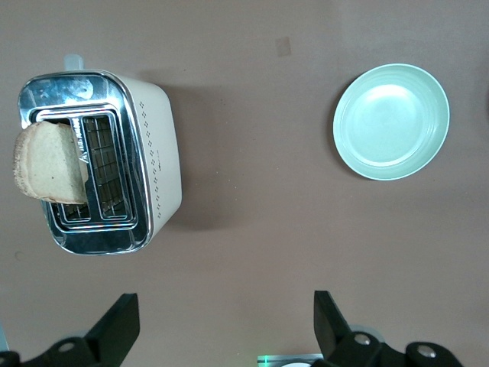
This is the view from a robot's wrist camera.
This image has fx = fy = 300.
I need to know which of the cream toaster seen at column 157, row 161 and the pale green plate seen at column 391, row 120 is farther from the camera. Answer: pale green plate
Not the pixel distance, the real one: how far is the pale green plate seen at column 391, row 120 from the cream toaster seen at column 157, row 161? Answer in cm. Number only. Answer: 41.1
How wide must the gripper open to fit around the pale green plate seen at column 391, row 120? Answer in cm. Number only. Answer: 20.3
